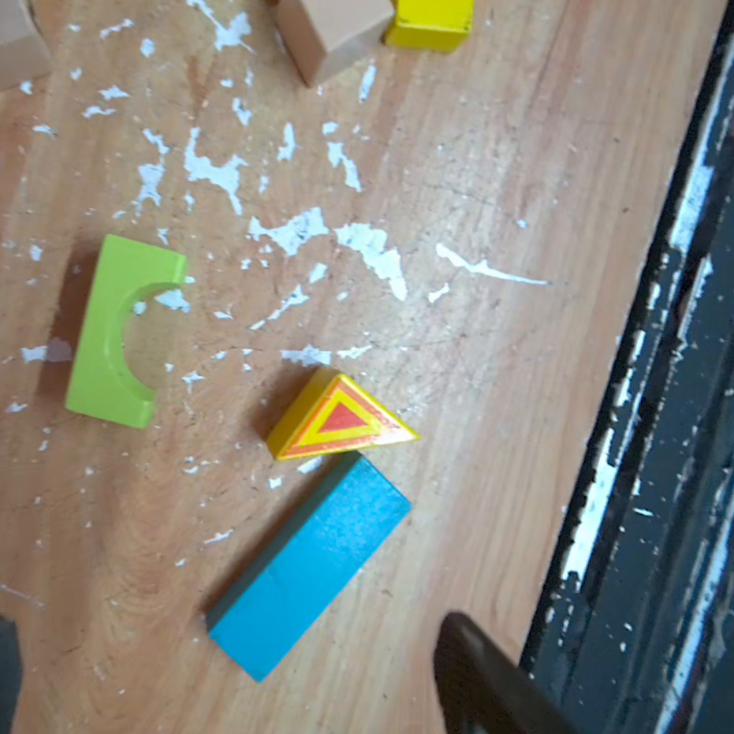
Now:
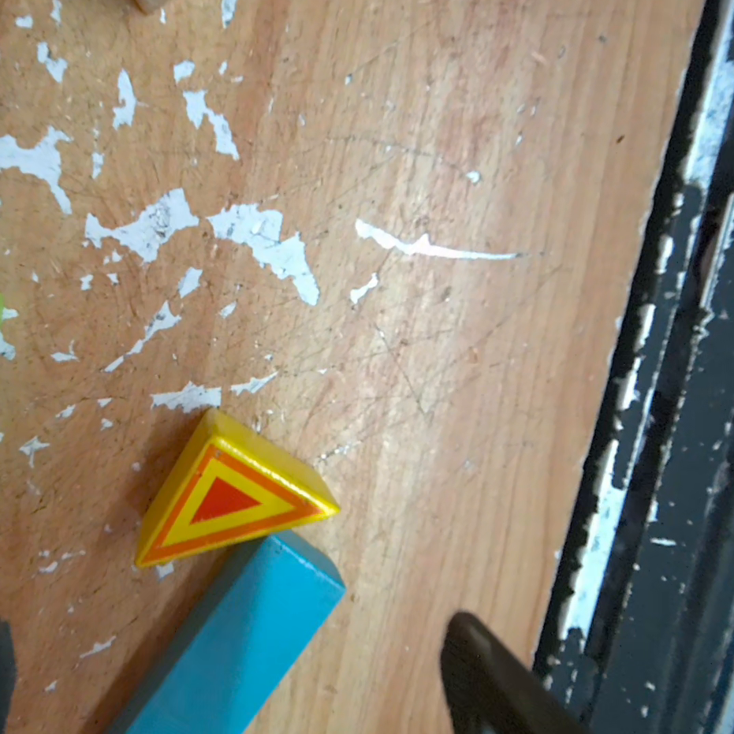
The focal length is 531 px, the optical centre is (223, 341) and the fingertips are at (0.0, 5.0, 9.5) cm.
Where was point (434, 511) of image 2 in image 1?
[475, 463]
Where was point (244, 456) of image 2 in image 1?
[358, 391]
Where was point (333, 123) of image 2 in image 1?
[428, 175]
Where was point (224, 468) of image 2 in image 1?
[344, 396]
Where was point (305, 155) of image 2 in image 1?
[406, 195]
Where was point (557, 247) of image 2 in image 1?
[577, 280]
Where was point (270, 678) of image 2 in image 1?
[344, 575]
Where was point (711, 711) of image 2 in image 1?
[674, 653]
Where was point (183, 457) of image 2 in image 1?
[305, 393]
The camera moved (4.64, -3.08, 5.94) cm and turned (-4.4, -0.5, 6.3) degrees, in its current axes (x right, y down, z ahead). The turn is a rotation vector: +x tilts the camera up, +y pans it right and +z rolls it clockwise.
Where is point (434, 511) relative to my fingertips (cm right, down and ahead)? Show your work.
In image 1: (475, 463)
Lens distortion: small
Corrected for the turn = (475, 463) rotated by (4.4, 0.5, -6.3) degrees = (487, 393)
Disparity in y = 393 - 511 = -118 px
Pixels from centre = 393 - 341 = 52 px
Depth = (focal length * move down - pixels from centre * move ahead) / disparity = (531 * (-3.08) - 52 * 5.94) / (-118) = (-1635.48 - 308.88) / (-118) = -1944.36 / (-118) = 16.5 cm
Right of the camera ~ 6.5 cm
Down from the camera ~ 5.0 cm
Offset = (right, down, depth) - fingertips = (6.5, 5.0, 16.5) - (0.0, 5.0, 9.5) = (6.5, 0.0, 7.0) cm
Would the fingertips close on that exact spot? no
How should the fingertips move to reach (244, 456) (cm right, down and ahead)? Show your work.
In image 1: (358, 391)
Lens distortion: small
Corrected for the turn = (358, 391) rotated by (4.4, 0.5, -6.3) degrees = (365, 335)
Disparity in x = 365 - 244 = 121 px
Pixels from centre = 365 - 223 = 142 px
Depth = (focal length * move right - pixels from centre * move ahead) / disparity = (531 * 4.64 - 142 * 5.94) / 121 = (2463.84 - 843.48) / 121 = 1620.36 / 121 = 13.4 cm
Right of the camera ~ 0.5 cm
Down from the camera ~ 2.7 cm
Offset = (right, down, depth) - fingertips = (0.5, 2.7, 13.4) - (0.0, 5.0, 9.5) = (0.5, -2.3, 3.9) cm
Would the fingertips close on that exact spot? no
